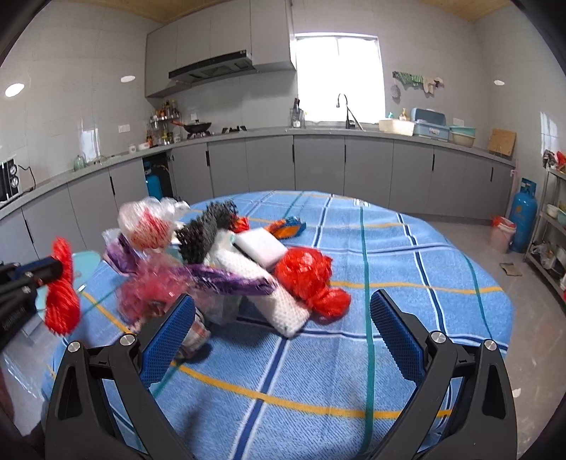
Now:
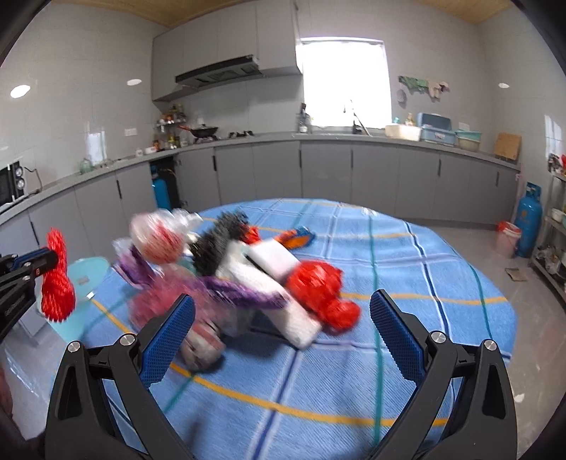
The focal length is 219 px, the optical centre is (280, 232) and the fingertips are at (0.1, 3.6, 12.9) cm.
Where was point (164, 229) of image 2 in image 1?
[151, 216]
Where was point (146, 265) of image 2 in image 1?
[133, 253]
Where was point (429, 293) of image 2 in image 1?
[421, 282]
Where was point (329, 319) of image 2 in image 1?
[318, 307]
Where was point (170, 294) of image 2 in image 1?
[156, 281]
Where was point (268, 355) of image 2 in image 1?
[255, 344]
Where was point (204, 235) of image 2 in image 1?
[191, 223]
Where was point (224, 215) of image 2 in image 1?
[213, 204]
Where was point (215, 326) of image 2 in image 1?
[200, 313]
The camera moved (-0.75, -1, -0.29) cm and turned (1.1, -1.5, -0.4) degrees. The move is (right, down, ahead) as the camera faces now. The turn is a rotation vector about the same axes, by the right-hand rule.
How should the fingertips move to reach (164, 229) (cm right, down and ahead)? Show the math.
Same point in image 1: (151, 216)
Lens distortion: too large to triangulate
Depth ~ 19.7 cm
Right of the camera ~ -11.5 cm
Down from the camera ~ -0.3 cm
From the fingertips = (right, down, depth) - fingertips = (-11.5, -0.3, 19.7) - (0.1, 3.6, 12.9) = (-11.6, -3.9, 6.8) cm
Between the fingers? no
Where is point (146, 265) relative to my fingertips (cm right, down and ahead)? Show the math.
Same point in image 1: (133, 253)
Lens distortion: too large to triangulate
Depth ~ 20.1 cm
Right of the camera ~ -14.3 cm
Down from the camera ~ 3.6 cm
From the fingertips = (right, down, depth) - fingertips = (-14.3, 3.6, 20.1) - (0.1, 3.6, 12.9) = (-14.4, 0.0, 7.2) cm
Between the fingers? no
